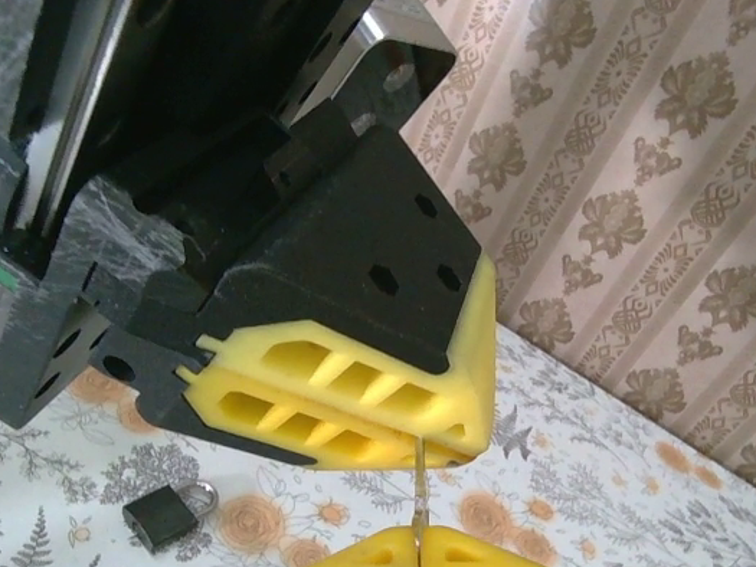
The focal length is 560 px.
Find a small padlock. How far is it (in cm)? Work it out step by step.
Location: (167, 513)
Edges: (134, 532), (212, 487)
Apparent span = √((212 − 134)² + (532 − 487)²) = 90 px
Actual span ≈ 5.3 cm
Depth = focal length × actual span ÷ apparent span = 560 × 5.3 ÷ 90 = 33.0 cm
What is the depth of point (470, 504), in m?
0.43
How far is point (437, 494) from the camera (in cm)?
42.2
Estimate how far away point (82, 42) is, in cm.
6.2
